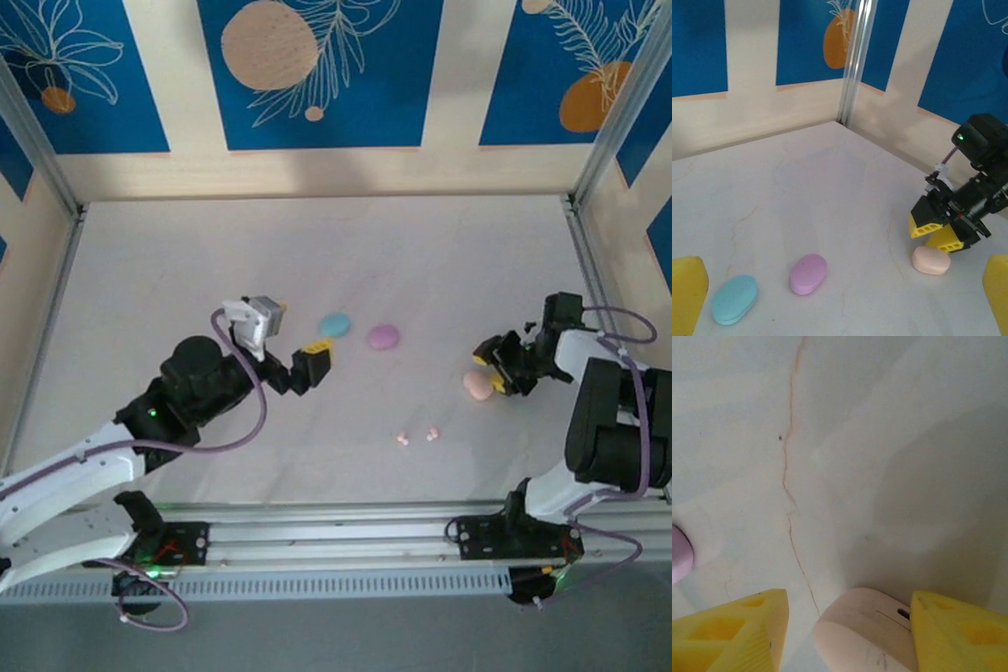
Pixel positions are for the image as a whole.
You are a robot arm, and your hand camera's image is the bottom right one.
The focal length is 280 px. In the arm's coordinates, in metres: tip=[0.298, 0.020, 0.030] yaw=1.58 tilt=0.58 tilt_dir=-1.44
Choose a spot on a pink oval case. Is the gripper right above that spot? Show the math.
Pink oval case: at (868, 630)
Going straight down, the gripper lands at: (853, 597)
Error right in the image ≈ 0.009 m
Error up in the image ≈ -0.004 m
Image right, in the arm's axes = (cos(yaw), sin(yaw)) = (cos(1.58), sin(1.58)) = (-0.009, 1.000)
Image up, in the arm's axes = (-sin(yaw), cos(yaw)) = (-1.000, -0.009)
Move = error right × image right + error up × image up = 0.009 × (-0.009, 1.000) + (-0.004) × (-1.000, -0.009) = (0.004, 0.009) m
Goal = tip + move = (0.298, 0.020) + (0.004, 0.009) = (0.302, 0.029) m
Distance to move = √(0.004² + 0.009²) = 0.010 m
Lined up (within 0.02 m)? 0.010 < 0.02, so yes
